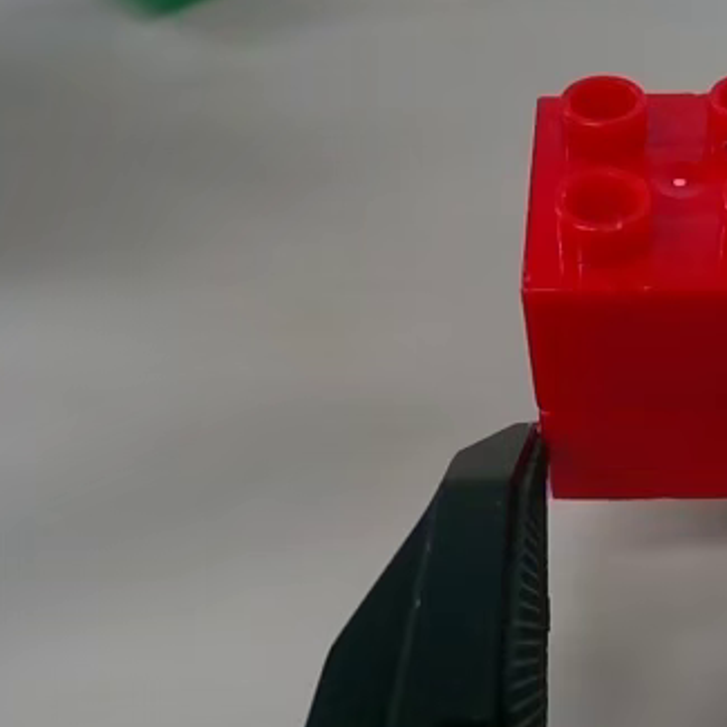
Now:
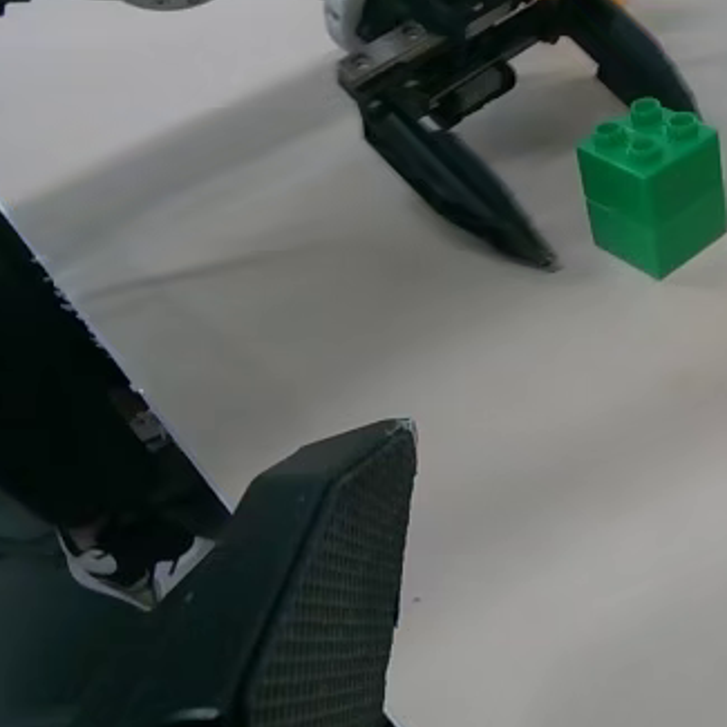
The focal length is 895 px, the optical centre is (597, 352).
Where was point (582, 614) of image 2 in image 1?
out of view
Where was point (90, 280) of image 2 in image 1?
out of view
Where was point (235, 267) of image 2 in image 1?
out of view
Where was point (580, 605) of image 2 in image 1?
out of view
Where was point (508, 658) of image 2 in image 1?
out of view
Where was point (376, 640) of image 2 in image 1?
on the gripper
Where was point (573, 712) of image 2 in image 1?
out of view
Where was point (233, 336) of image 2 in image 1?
out of view
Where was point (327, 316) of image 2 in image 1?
out of view
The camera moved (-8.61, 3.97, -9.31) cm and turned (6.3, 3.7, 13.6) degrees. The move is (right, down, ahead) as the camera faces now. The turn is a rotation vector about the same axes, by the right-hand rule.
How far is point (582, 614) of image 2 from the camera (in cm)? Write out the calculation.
Same point in image 1: out of view, so can't triangulate
Depth ≈ 17.9 cm
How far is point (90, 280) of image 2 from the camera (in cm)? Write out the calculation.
Same point in image 1: out of view, so can't triangulate
Depth ≈ 31.0 cm
